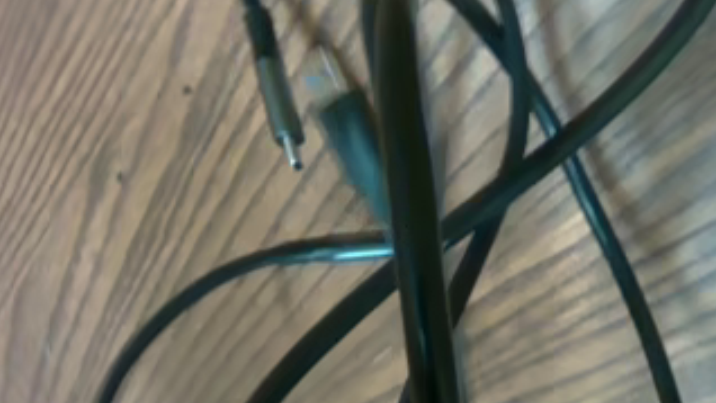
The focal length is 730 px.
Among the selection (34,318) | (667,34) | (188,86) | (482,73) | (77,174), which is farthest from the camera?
(34,318)

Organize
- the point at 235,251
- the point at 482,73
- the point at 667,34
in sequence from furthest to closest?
the point at 235,251 → the point at 482,73 → the point at 667,34

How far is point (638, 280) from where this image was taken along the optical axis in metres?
0.19

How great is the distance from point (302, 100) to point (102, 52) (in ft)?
0.25

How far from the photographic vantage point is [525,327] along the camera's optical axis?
21.5 centimetres

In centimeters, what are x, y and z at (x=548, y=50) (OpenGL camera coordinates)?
(4.8, 3.8, -17.8)

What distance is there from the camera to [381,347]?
0.815 ft

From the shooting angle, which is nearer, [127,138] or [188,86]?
[188,86]

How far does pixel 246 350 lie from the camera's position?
11.14 inches

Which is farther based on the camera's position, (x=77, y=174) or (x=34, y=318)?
(x=34, y=318)

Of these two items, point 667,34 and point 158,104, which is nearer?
point 667,34

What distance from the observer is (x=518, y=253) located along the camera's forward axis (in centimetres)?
20.6

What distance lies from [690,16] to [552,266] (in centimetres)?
7.8

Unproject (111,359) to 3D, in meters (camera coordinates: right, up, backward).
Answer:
(-0.103, -0.068, -0.329)

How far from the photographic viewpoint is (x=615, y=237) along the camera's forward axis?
18.8 centimetres

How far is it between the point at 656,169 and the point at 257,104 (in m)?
0.12

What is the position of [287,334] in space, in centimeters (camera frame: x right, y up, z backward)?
(-2.4, -4.8, -26.9)

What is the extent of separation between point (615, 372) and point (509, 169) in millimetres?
71

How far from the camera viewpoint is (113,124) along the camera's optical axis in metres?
0.27

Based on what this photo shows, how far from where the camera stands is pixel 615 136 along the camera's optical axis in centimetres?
17.8

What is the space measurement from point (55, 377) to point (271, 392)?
4.96 inches

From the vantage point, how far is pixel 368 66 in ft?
0.68

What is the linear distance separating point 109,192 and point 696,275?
0.21 m
